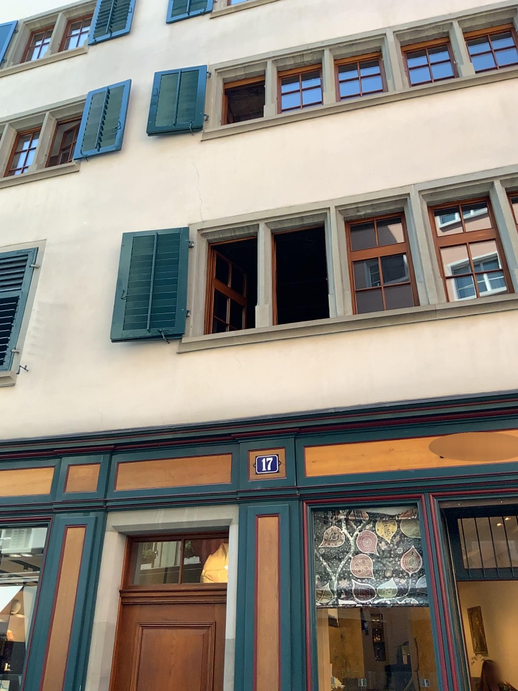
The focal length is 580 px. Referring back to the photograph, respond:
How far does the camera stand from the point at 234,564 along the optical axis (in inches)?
180

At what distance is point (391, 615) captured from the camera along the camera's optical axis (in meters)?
4.24

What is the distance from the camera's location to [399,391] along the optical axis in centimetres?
484

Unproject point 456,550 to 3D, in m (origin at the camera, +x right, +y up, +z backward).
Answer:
(1.43, -1.51, -4.20)

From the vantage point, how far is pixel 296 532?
4.55 metres

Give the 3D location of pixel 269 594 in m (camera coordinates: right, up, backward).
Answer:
(0.07, -1.88, -4.34)

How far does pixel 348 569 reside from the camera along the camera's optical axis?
443 centimetres

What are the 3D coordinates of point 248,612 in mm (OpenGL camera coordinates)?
(-90, -2028, -4352)

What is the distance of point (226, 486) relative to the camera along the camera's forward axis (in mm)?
4852

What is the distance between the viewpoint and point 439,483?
14.4 ft

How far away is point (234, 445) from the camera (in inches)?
194

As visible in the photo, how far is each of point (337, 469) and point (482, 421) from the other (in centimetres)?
119

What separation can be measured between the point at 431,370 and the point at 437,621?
1.89 meters

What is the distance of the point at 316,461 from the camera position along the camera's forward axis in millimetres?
4727
